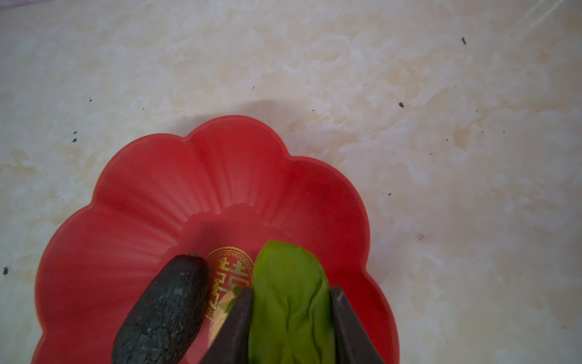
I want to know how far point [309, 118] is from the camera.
~21.0 centimeters.
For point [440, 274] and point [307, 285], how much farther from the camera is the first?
~8.8 centimeters.
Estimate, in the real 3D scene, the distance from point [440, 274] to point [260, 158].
~17.3 centimeters.
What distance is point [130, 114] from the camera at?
~23.7 centimeters.
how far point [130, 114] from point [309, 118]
~20.8 centimeters.
